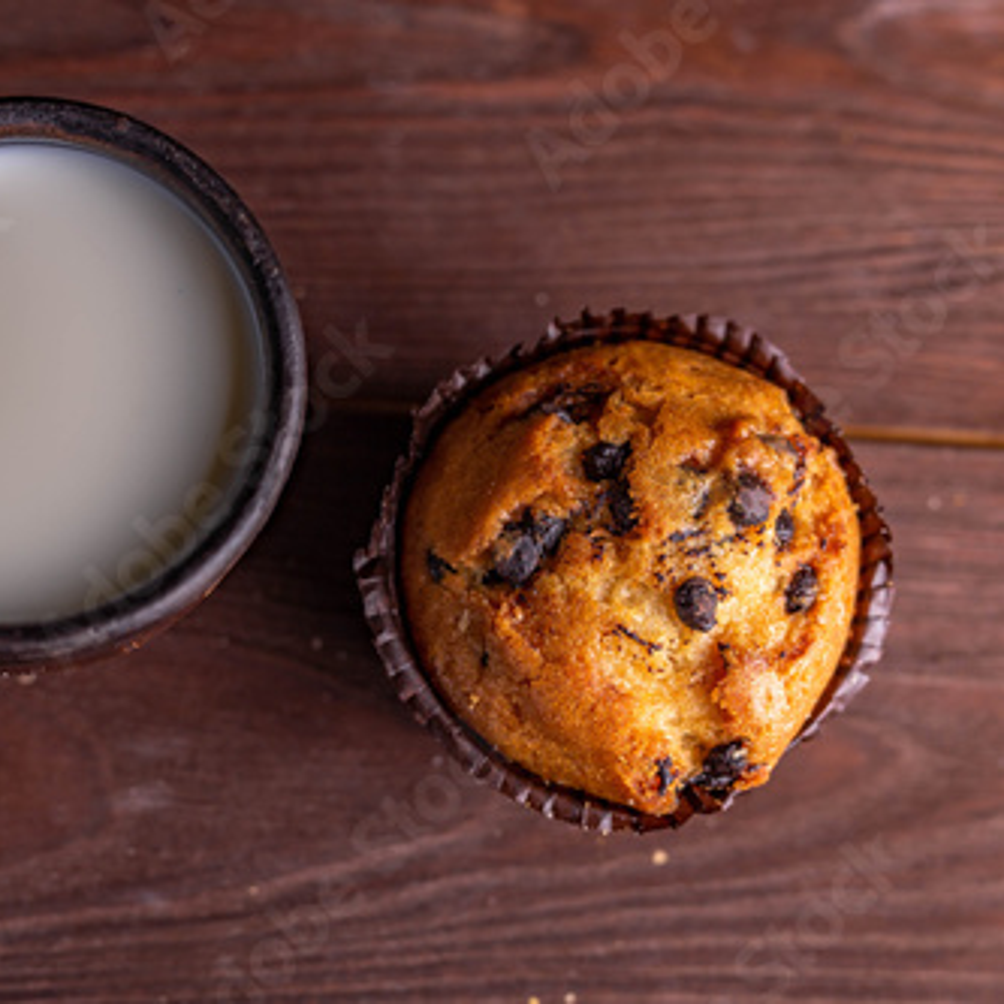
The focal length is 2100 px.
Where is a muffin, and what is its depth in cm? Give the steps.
Pixel: (631, 568)
Edges: (372, 610), (878, 526)
Size in the image = sqrt((878 - 372)^2 + (610 - 526)^2) = 513 px
Real size ≈ 7.1 cm
Depth = focal length * real size / size in the image = 2100 * 7.1 / 513 = 29.1 cm
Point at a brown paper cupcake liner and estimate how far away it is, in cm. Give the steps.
Pixel: (514, 360)
Edges: (399, 697), (821, 414)
Size in the image = sqrt((821 - 399)^2 + (697 - 414)^2) = 508 px
Real size ≈ 7.3 cm
Depth = focal length * real size / size in the image = 2100 * 7.3 / 508 = 30.2 cm
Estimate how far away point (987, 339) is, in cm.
33.9
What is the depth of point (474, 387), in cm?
31.0
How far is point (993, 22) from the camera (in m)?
0.340
